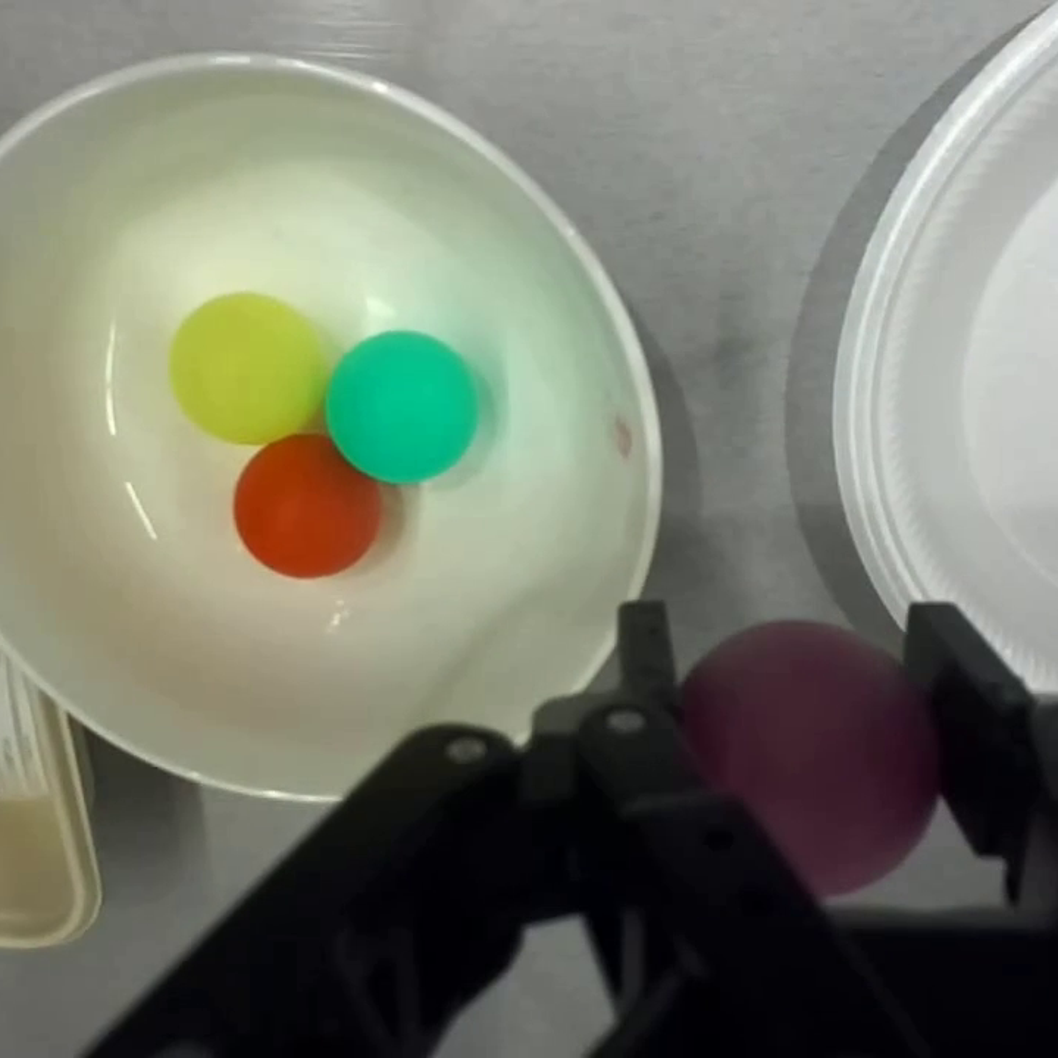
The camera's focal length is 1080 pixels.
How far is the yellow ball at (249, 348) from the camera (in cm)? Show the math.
Physical size ~ 3.9 cm
Edges: (249, 293), (249, 444)
Apparent size = 444 - 293 = 151 px
Depth = focal length * physical size / apparent size = 1080 * 3.9 / 151 = 27.9 cm
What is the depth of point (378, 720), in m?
0.287
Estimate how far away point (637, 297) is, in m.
0.298
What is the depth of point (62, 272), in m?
0.267
